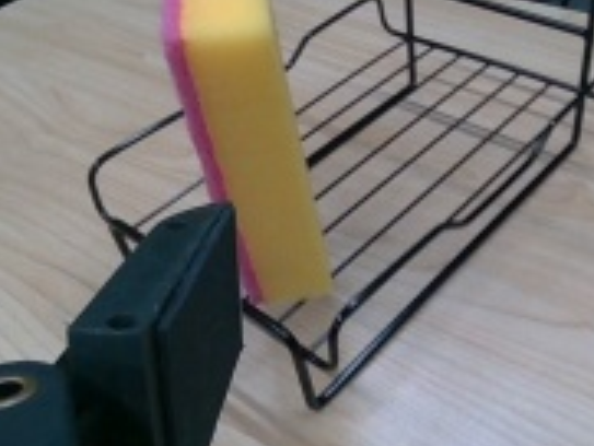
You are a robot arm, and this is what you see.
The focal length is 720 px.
Estimate the camera's range to the rack near [470, 119]. Reply in plain English. -> Roughly 38.5 cm from the viewpoint.
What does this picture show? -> A yellow and pink sponge stands upright at a black wire rack on a light wood-grain surface, with a dark gripper finger close by.
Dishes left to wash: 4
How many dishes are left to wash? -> 4 dishes
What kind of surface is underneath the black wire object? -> A light wood-grain surface
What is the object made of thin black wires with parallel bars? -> A wire rack
